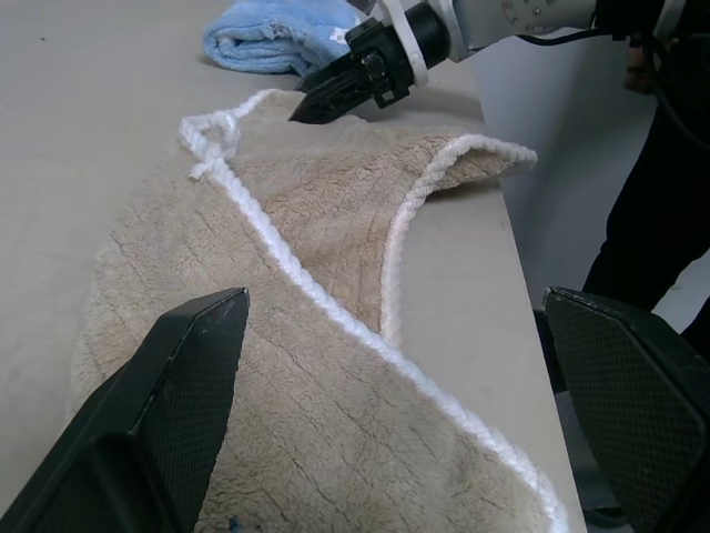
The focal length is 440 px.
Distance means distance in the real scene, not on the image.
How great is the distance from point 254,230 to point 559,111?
0.81 meters

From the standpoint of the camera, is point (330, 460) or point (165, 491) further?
point (330, 460)

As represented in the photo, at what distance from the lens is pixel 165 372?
0.209 ft

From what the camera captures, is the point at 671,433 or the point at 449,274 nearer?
the point at 671,433

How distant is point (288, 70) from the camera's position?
448mm

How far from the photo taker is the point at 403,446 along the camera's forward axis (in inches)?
5.54

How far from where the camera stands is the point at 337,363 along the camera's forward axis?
16.1 cm

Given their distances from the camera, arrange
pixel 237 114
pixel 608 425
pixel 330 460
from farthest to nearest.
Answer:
pixel 237 114
pixel 330 460
pixel 608 425

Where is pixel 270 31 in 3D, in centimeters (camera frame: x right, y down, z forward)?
(-8.1, -22.5, 41.2)

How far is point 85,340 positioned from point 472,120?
33.9cm

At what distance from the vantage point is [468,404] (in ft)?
0.54

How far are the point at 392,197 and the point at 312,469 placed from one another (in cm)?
14.1

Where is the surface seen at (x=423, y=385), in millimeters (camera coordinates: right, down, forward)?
(26, 44, 164)

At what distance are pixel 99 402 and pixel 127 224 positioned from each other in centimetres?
14.5

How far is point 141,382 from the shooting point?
0.205 feet

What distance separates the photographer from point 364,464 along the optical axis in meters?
0.13

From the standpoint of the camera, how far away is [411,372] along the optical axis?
0.549 ft

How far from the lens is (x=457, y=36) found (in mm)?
316

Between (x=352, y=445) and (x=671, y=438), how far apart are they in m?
0.09

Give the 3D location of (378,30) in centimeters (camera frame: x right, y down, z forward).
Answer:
(1.7, -17.0, 31.1)

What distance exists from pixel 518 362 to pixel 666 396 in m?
0.13

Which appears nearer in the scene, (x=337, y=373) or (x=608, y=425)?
(x=608, y=425)

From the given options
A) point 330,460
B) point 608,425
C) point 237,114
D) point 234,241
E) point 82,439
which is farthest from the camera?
point 237,114
